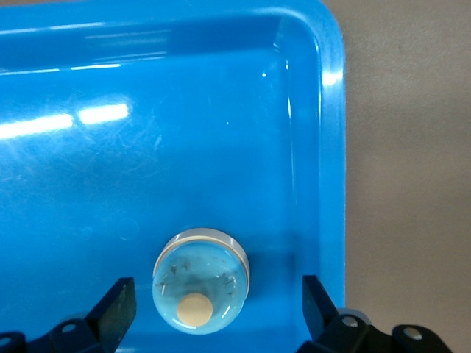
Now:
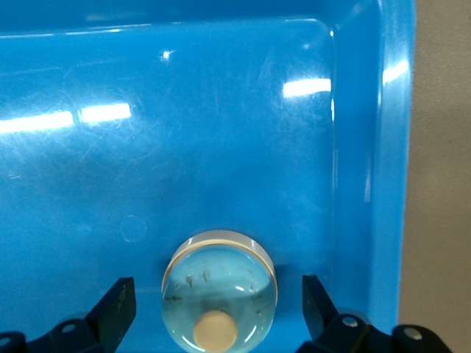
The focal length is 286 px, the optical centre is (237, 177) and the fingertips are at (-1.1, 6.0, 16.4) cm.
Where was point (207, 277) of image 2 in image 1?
[188, 266]
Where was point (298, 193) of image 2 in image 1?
[264, 191]
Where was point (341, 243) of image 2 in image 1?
[300, 234]
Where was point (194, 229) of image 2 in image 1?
[180, 227]
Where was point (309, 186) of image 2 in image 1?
[273, 185]
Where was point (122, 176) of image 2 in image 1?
[117, 186]
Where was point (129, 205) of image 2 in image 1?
[124, 209]
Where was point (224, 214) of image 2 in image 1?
[203, 214]
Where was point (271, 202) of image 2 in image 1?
[243, 201]
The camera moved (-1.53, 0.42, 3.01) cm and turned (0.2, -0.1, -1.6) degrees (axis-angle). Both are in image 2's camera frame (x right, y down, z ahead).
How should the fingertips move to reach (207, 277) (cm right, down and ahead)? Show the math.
Same point in image 1: (188, 266)
Lens distortion: small
Corrected for the turn = (188, 266) rotated by (-0.2, 0.1, 1.6) degrees = (186, 266)
Shift in x = 186 - 207 = -21 px
Pixels from centre = 186 - 237 = -51 px
Depth = (focal length * move right - pixels from centre * move ahead) / shift = (286 * (-1.53) - (-51) * 3.01) / (-21) = (-437.58 - (-153.51)) / (-21) = -284.07 / (-21) = 13.5 cm
Right of the camera = (x - centre x) * depth / focal length = (207 - 237) * 13.5 / 286 = -1.4 cm
Down from the camera = (y - centre y) * depth / focal length = (277 - 177) * 13.5 / 286 = 4.7 cm
From the fingertips = (right, down, depth) - fingertips = (-1.4, 4.7, 13.5) - (-1.1, 6.0, 16.4) = (-0.3, -1.3, -2.9) cm
Between the fingers? maybe
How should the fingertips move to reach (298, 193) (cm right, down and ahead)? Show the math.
Same point in image 1: (264, 191)
Lens distortion: small
Corrected for the turn = (264, 191) rotated by (-0.2, 0.1, 1.6) degrees = (264, 193)
Shift in x = 264 - 298 = -34 px
Pixels from centre = 264 - 237 = 27 px
Depth = (focal length * move right - pixels from centre * move ahead) / shift = (286 * (-1.53) - 27 * 3.01) / (-34) = (-437.58 - 81.27) / (-34) = -518.85 / (-34) = 15.3 cm
Right of the camera = (x - centre x) * depth / focal length = (298 - 237) * 15.3 / 286 = 3.3 cm
Down from the camera = (y - centre y) * depth / focal length = (193 - 177) * 15.3 / 286 = 0.9 cm
From the fingertips = (right, down, depth) - fingertips = (3.3, 0.9, 15.3) - (-1.1, 6.0, 16.4) = (4.4, -5.1, -1.1) cm
Between the fingers? no
